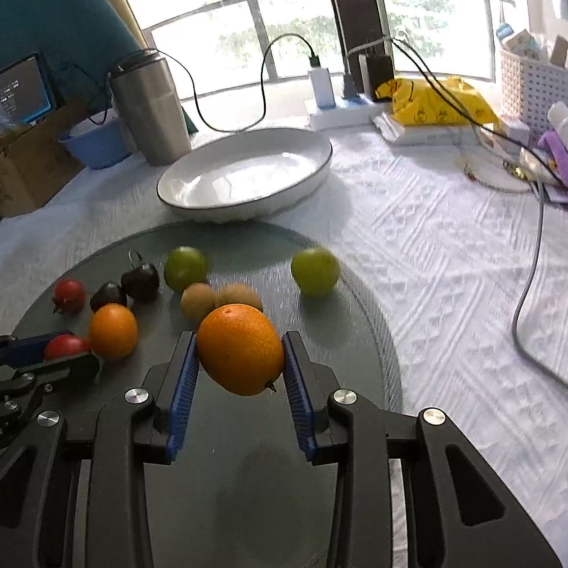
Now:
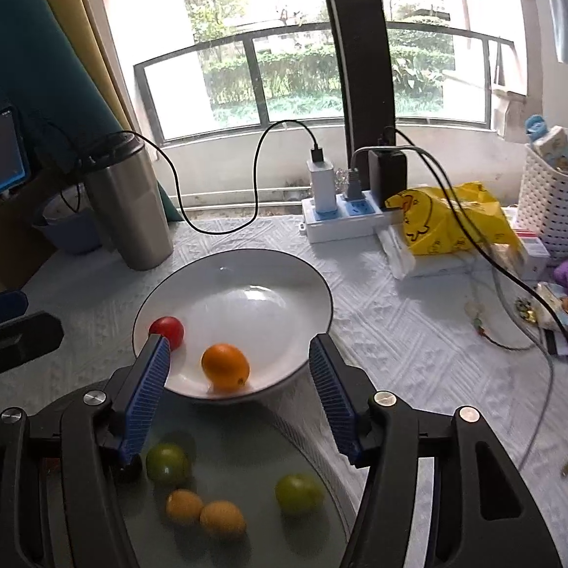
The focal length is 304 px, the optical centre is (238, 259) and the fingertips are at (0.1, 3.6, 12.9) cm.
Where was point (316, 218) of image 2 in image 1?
[317, 110]
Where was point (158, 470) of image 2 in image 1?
[174, 276]
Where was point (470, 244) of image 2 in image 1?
[452, 112]
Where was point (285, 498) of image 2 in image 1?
[302, 271]
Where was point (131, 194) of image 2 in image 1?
[154, 92]
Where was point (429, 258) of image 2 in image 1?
[417, 128]
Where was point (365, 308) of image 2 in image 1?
[363, 162]
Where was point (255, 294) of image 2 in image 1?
[264, 159]
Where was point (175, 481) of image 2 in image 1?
[191, 277]
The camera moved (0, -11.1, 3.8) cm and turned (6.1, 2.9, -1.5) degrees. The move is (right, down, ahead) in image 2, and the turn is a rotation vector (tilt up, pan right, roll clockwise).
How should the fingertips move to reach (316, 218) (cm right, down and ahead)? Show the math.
Match in image 1: (317, 110)
Lens distortion: too large to triangulate
Depth by eye ≈ 35.2 cm
Right of the camera ≈ 9.3 cm
Down from the camera ≈ -4.9 cm
Offset = (right, down, depth) − fingertips = (9.3, -4.9, 35.2) − (0.1, 3.6, 12.9) = (9.2, -8.5, 22.3) cm
Between the fingers? no
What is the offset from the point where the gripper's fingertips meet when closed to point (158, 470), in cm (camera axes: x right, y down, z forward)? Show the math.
Match in image 1: (174, 276)
Lens distortion: too large to triangulate
Depth by eye ≈ 15.5 cm
Right of the camera ≈ -5.1 cm
Down from the camera ≈ 13.6 cm
Offset = (right, down, depth) − fingertips = (-5.1, 13.6, 15.5) − (0.1, 3.6, 12.9) = (-5.2, 10.0, 2.6) cm
Between the fingers? no
